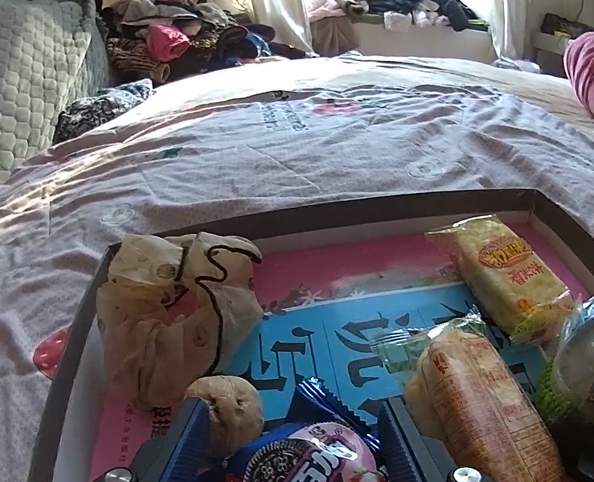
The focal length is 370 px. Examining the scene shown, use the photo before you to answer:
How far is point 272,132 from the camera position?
43.5cm

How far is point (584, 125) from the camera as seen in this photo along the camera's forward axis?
527mm

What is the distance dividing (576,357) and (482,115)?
458 mm

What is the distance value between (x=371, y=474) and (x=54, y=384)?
14.3cm

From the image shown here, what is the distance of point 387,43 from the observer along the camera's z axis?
7.430 feet

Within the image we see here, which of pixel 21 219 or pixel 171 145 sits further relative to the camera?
pixel 171 145

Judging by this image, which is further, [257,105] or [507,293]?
[257,105]

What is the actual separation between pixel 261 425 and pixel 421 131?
0.351 meters

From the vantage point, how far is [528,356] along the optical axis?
150 millimetres

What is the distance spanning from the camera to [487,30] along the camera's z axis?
218.2cm

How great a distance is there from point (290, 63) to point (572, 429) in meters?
1.310

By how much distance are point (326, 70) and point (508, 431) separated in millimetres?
1038

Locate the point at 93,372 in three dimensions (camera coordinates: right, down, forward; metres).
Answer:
(-0.106, 0.063, 0.159)

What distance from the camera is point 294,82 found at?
32.50 inches

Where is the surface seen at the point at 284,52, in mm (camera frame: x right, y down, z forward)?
(-63, -1028, 1798)

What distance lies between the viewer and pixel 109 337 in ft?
0.536

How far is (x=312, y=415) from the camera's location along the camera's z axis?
12.3 centimetres

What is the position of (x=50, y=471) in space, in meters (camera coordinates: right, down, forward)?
(-0.104, 0.089, 0.103)

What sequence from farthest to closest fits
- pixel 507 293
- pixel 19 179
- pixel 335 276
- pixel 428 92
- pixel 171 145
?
1. pixel 428 92
2. pixel 19 179
3. pixel 171 145
4. pixel 335 276
5. pixel 507 293

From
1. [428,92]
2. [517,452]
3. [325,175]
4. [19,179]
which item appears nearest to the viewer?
[517,452]

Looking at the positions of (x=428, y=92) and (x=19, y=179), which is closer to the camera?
(x=19, y=179)

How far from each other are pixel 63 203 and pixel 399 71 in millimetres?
883

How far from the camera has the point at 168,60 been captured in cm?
131.4
